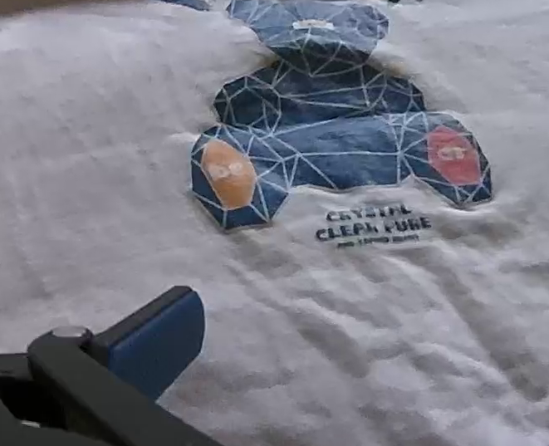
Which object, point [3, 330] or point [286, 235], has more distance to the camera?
point [286, 235]
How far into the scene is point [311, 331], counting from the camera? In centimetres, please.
approximately 16.6 cm
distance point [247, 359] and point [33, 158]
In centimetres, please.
approximately 9.6 cm
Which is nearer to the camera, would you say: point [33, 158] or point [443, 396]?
point [443, 396]
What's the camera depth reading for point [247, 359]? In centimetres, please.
approximately 16.1 cm
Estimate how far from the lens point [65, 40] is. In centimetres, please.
approximately 22.8 cm
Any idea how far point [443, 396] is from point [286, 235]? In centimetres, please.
approximately 6.5 cm
